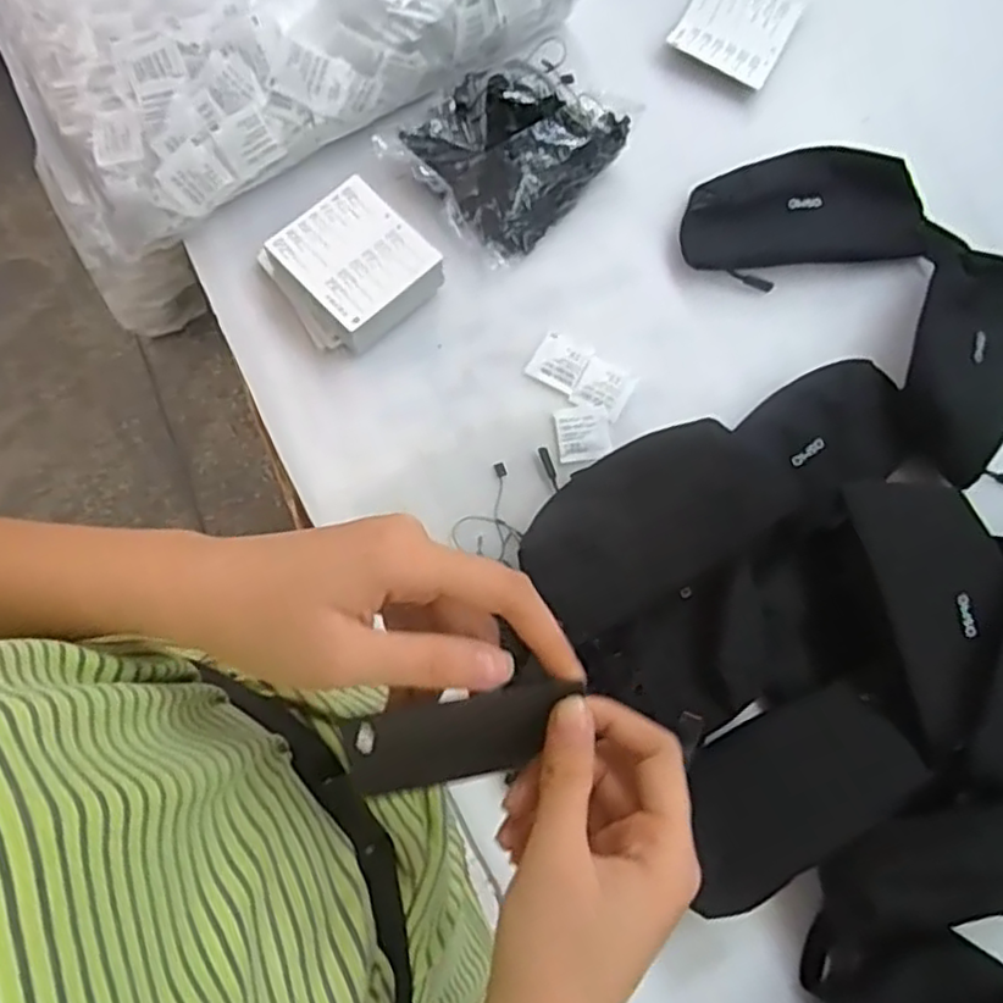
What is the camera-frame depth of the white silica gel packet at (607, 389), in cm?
60.8
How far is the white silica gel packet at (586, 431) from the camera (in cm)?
59.4
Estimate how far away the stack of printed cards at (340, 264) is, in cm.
60.8
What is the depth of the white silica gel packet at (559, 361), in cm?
61.7
